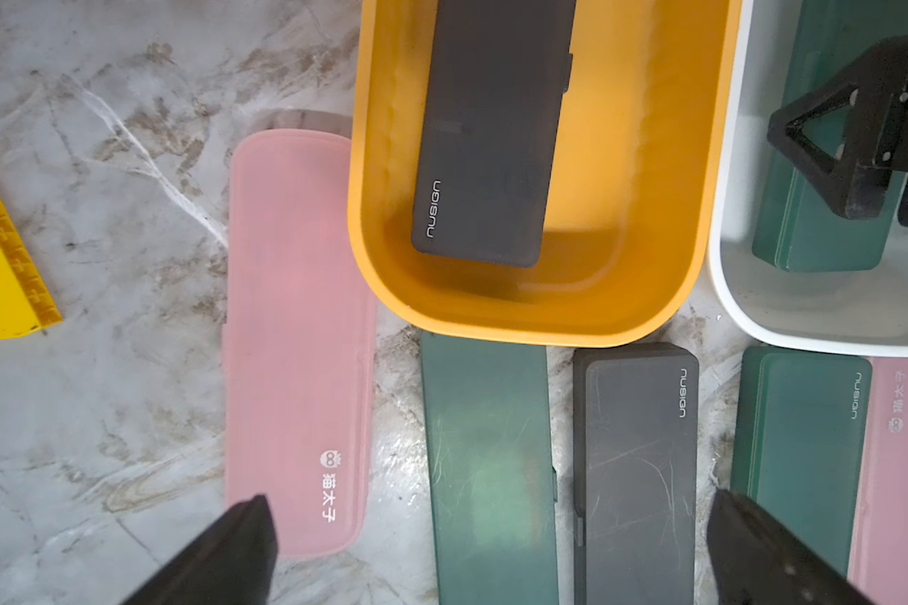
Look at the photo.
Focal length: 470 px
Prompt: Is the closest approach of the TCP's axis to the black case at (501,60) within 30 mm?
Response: No

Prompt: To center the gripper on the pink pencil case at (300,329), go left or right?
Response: Left

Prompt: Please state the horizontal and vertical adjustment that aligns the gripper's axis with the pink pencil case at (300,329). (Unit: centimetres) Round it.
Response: Left 10 cm / down 6 cm

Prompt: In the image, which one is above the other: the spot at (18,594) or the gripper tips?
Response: The gripper tips

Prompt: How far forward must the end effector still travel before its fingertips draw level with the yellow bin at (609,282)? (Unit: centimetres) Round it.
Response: 17 cm

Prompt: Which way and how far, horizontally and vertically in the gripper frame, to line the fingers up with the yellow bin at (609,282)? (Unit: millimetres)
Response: Right 66 mm / down 46 mm

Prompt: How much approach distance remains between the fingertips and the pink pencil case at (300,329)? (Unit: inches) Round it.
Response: 6 in

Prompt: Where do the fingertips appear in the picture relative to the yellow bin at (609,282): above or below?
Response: Below

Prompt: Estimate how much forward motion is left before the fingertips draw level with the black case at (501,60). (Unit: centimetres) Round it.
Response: 19 cm

